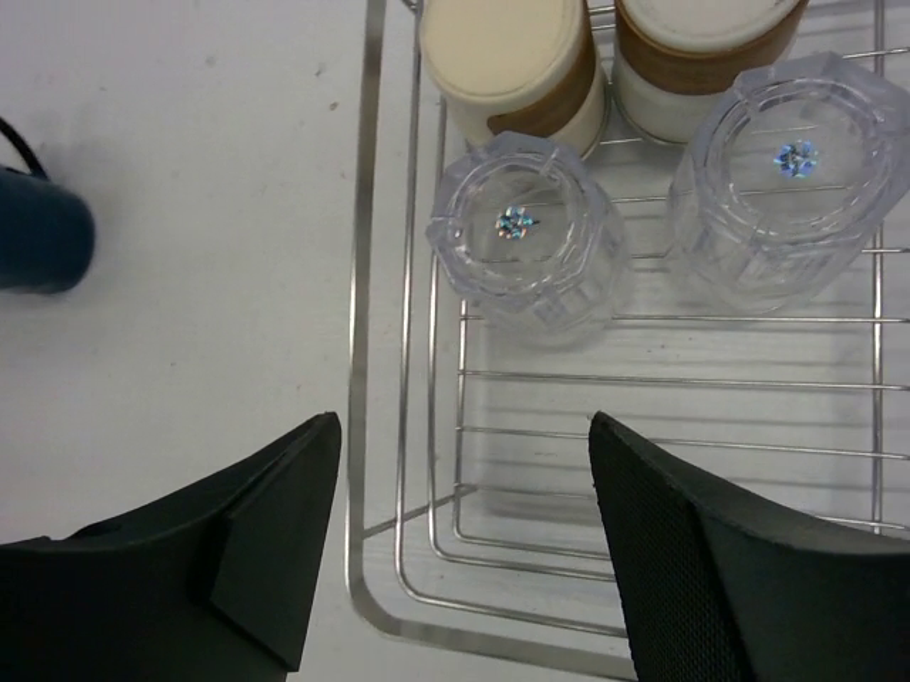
> If you swept your gaze across the photo from one side edge to the other, which edge, left or right, should you start from to reach the navy mug located at 46,220 as late as possible?
right
> Which answer, left or right, is the true side of the gripper where the navy mug located at 46,220 sits in the camera view?
left
